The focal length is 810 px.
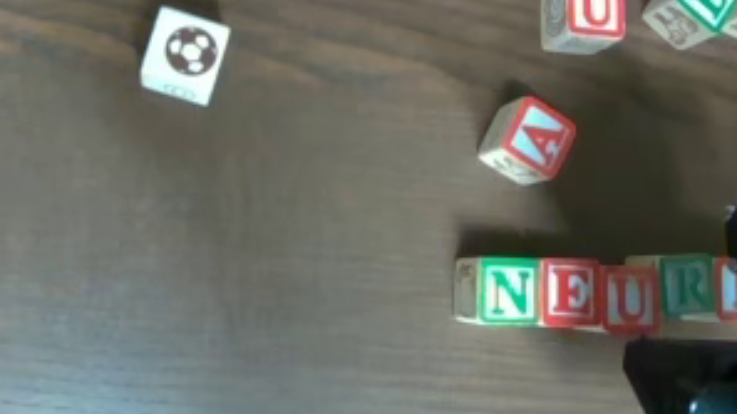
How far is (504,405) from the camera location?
15.29 inches

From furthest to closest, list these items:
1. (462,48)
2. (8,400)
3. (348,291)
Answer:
(462,48)
(348,291)
(8,400)

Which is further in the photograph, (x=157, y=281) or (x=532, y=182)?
(x=532, y=182)

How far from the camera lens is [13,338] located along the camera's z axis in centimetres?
33.6

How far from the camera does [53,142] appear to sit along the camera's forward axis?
1.139 ft

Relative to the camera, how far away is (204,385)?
354mm

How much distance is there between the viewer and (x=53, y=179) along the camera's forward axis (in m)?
0.346

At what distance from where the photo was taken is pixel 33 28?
34.9 centimetres

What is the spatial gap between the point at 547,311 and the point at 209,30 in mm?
193

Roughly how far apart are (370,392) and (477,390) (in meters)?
0.052

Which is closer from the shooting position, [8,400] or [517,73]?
[8,400]

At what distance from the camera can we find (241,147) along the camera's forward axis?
0.367 m

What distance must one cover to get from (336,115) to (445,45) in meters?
0.067

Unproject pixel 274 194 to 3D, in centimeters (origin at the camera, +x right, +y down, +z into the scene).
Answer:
(-4.3, -0.6, 37.0)

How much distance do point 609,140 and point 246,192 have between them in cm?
18.8

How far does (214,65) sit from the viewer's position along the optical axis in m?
0.337

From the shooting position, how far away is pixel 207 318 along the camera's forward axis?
14.06 inches

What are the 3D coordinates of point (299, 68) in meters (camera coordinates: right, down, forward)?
(-0.033, -0.066, 0.377)

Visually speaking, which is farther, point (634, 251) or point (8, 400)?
point (634, 251)

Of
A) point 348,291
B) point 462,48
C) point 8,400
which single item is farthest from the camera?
point 462,48

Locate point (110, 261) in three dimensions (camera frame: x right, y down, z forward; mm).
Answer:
(-111, 23, 349)

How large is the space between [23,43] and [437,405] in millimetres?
247

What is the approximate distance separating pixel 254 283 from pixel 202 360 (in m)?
0.040
